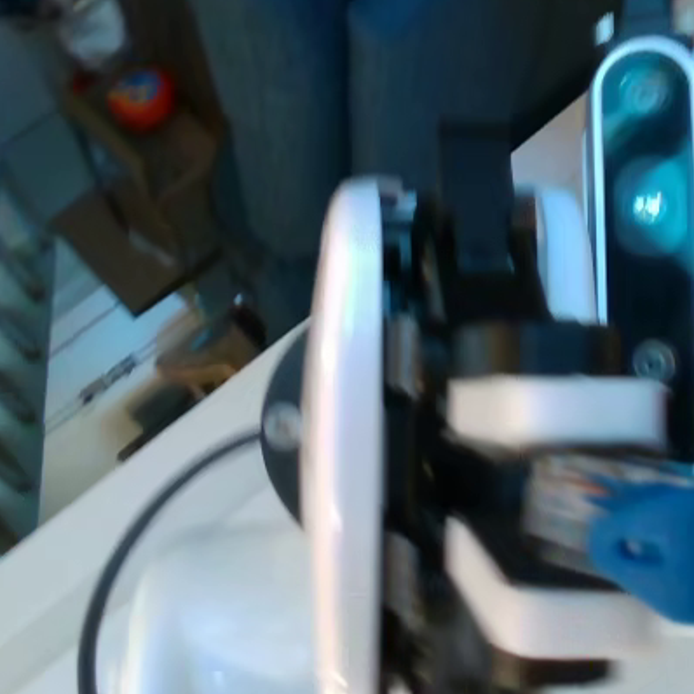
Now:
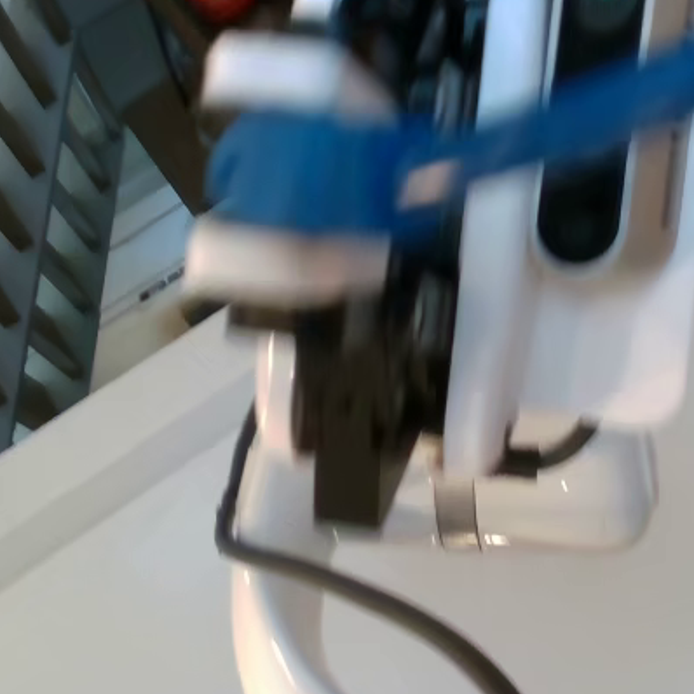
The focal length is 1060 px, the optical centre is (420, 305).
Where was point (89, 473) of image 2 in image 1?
[52, 602]
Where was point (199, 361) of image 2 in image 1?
[153, 477]
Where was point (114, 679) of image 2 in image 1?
out of view
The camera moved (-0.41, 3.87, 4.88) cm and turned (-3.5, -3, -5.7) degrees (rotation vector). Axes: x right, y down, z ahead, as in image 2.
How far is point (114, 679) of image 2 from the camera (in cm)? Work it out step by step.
In image 1: out of view, so can't triangulate
Depth ≈ 140.5 cm
